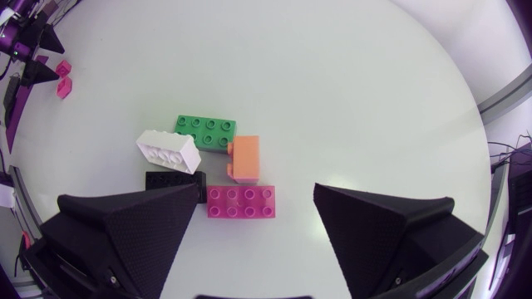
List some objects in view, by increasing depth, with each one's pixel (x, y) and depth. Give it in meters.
- orange toy brick: [243, 151], 0.135 m
- white toy brick: [174, 151], 0.148 m
- magenta toy brick: [224, 202], 0.165 m
- green toy brick: [208, 134], 0.182 m

